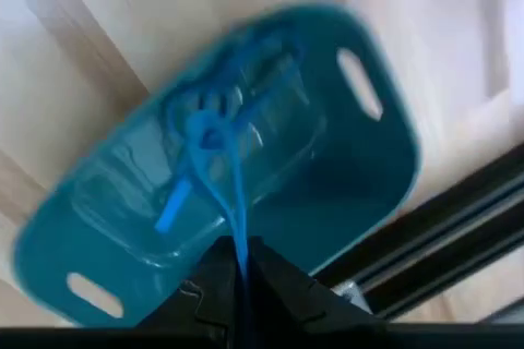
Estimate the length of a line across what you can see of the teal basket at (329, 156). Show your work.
True span ≈ 15.4 cm
Opposite edges: (59, 313), (385, 68)
Span in pixels = √((385 − 59)² + (313 − 68)²) = 408 px
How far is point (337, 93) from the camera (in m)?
0.165
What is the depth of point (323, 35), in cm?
13.7
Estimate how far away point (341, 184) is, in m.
0.173
